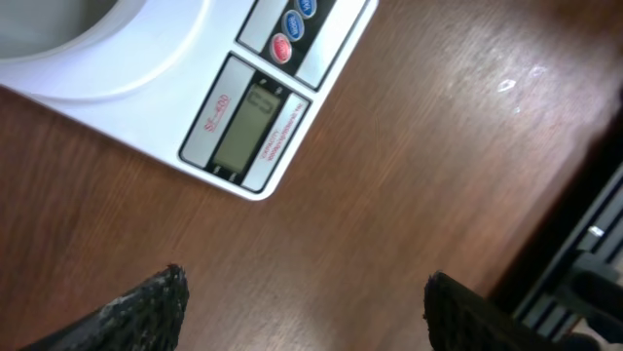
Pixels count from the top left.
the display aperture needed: 0.7 in.
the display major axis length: 2.1 in.
